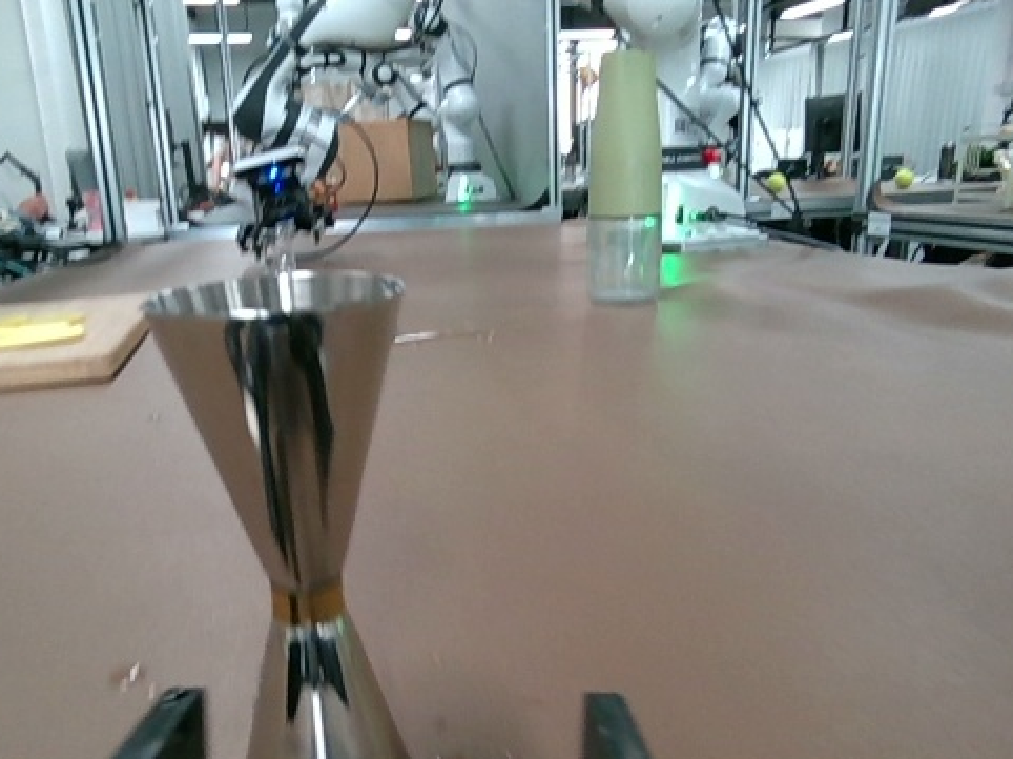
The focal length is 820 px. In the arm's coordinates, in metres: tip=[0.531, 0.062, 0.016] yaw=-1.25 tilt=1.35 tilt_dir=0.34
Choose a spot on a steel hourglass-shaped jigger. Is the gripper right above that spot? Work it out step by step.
Steel hourglass-shaped jigger: pixel (293, 532)
Spot straight below the gripper: (395, 721)
Offset right in the picture ≈ -0.014 m
Offset up in the picture ≈ -0.006 m, after correcting for the viewing angle (in raw pixels, the point is above the landing spot)
Picture right, in the arm's axes = (cos(yaw), sin(yaw)) = (cos(-1.25), sin(-1.25)) = (0.315, -0.949)
Picture up, in the arm's axes = (-sin(yaw), cos(yaw)) = (0.949, 0.315)
Move = offset right × picture right + offset up × picture up = -0.014 × (0.315, -0.949) + (-0.006) × (0.949, 0.315) = (-0.010, 0.011) m
Goal = tip + move = (0.531, 0.062) + (-0.010, 0.011) = (0.521, 0.073) m
Distance to move = √((-0.010)² + 0.011²) = 0.015 m
Lined up (within 0.02 m)? 0.015 < 0.02, so yes
